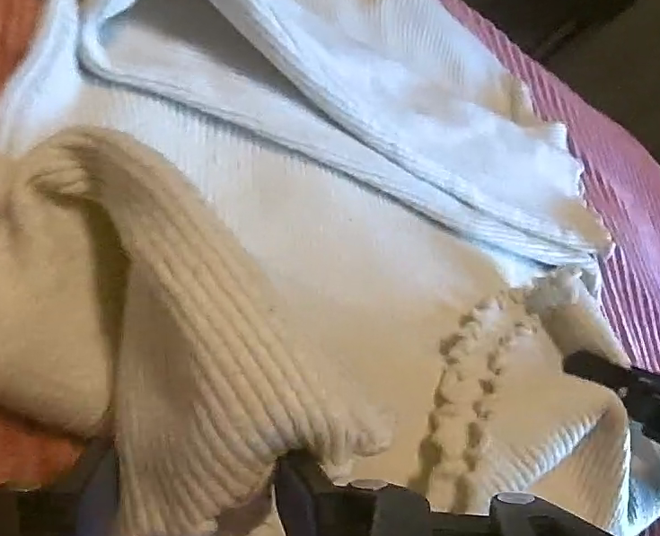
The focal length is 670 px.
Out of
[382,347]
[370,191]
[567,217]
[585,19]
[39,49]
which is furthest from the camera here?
[585,19]

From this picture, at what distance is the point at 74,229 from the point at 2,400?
4.7 cm

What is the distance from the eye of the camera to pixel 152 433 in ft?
0.454

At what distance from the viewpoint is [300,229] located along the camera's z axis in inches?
10.17

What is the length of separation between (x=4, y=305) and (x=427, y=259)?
0.201 meters

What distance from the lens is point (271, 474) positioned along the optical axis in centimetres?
13.5

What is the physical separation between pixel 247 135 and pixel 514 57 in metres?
0.413

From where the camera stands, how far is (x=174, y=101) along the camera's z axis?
244 millimetres

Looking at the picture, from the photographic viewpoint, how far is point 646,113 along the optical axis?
1510 mm

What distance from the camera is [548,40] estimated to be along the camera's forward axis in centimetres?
181.7

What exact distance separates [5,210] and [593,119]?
653 mm

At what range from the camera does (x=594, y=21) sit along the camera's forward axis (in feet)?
5.513

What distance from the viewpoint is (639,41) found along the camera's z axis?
5.075ft

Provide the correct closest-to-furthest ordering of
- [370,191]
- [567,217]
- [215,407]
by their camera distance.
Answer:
[215,407], [370,191], [567,217]

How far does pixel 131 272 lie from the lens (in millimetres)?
144

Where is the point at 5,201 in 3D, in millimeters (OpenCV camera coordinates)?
(-80, -17, 152)

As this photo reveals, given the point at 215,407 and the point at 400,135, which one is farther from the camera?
the point at 400,135

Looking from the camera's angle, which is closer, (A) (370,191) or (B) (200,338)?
(B) (200,338)

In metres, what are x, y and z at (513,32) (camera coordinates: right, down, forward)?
(0.590, -0.720, 1.945)

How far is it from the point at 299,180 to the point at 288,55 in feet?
0.166

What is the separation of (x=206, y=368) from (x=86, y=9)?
0.147 meters

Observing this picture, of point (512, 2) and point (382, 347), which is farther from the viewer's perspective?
point (512, 2)

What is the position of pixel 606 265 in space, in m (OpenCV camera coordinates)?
(0.226, -0.004, 0.512)
